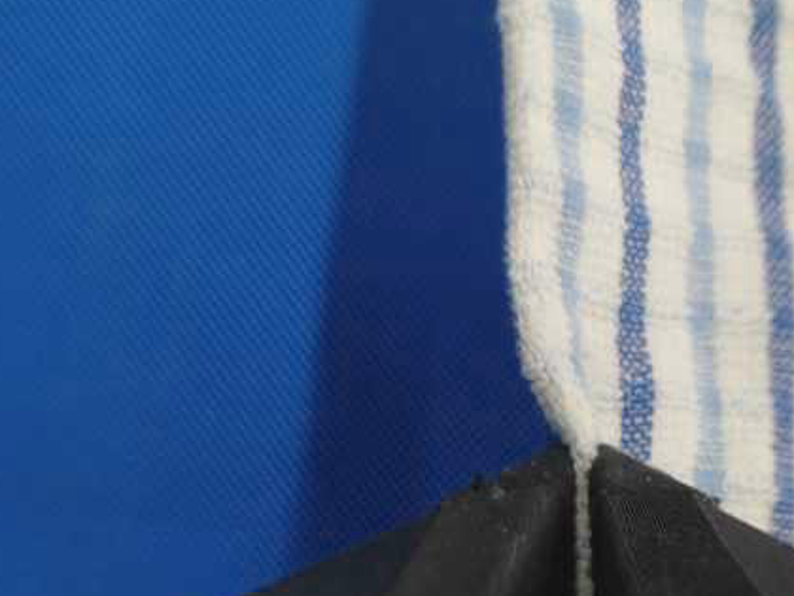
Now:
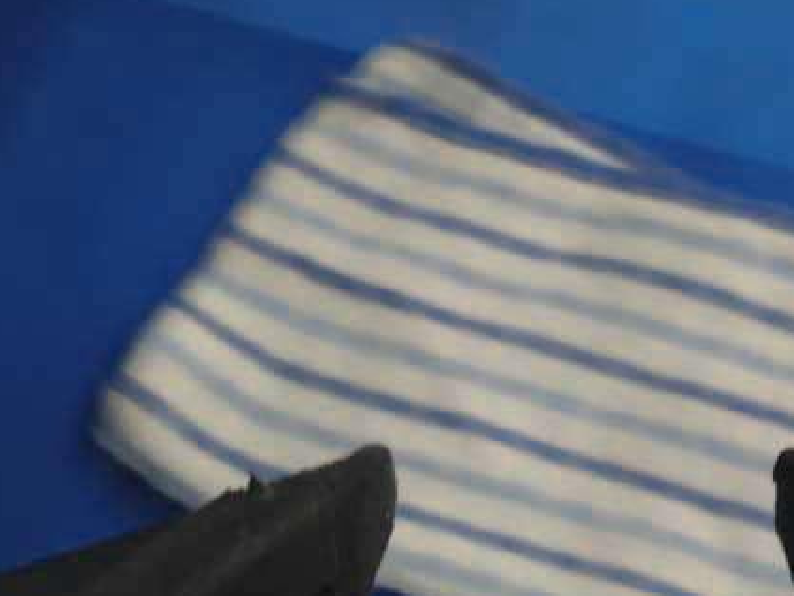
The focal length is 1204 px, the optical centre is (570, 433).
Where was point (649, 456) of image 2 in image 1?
out of view
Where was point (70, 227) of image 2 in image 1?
out of view
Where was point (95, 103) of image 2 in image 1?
out of view
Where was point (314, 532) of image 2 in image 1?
on the gripper
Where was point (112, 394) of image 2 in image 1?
out of view
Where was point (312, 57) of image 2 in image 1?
out of view
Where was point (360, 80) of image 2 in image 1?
out of view
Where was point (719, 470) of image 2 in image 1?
out of view
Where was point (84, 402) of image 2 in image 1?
out of view
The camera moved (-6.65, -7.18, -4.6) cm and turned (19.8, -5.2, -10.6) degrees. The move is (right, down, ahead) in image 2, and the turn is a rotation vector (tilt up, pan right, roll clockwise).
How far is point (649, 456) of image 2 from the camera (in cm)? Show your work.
In image 1: out of view, so can't triangulate
Estimated depth ≈ 29.6 cm
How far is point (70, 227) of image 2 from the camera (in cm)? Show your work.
In image 1: out of view, so can't triangulate
Estimated depth ≈ 31.8 cm
